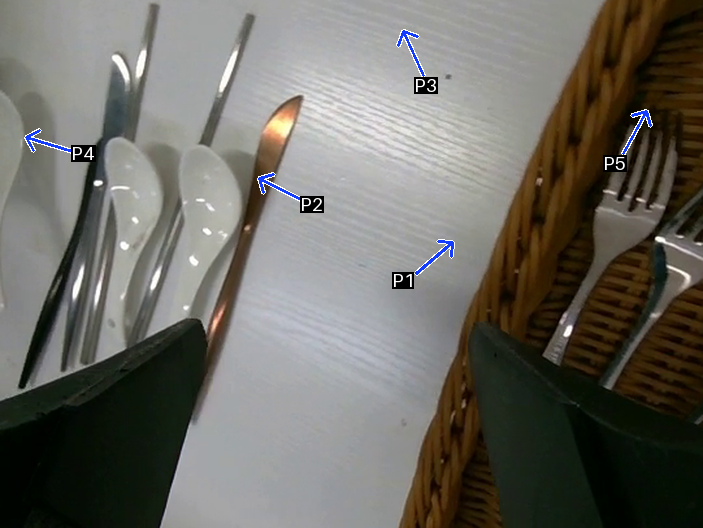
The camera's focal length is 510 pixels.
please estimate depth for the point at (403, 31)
about 23.4 cm
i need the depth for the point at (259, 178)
about 27.3 cm
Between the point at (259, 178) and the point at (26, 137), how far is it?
about 17.9 cm
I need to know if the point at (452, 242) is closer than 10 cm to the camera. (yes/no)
no
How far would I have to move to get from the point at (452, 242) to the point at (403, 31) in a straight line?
about 10.0 cm
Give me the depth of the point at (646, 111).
about 19.3 cm
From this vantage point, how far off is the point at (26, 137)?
about 33.4 cm
